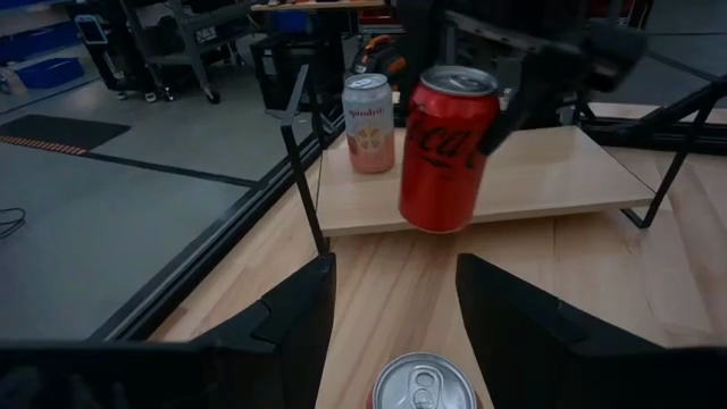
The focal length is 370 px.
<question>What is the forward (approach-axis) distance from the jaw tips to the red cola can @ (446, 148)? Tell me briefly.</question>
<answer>Around 165 mm to go.</answer>
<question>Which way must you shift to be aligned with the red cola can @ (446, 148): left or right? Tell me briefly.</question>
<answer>Looks like right.</answer>
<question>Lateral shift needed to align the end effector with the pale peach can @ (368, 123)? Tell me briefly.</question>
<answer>About 8 mm to the left.</answer>
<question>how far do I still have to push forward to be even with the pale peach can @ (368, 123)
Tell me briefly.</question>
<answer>383 mm along the approach axis.</answer>
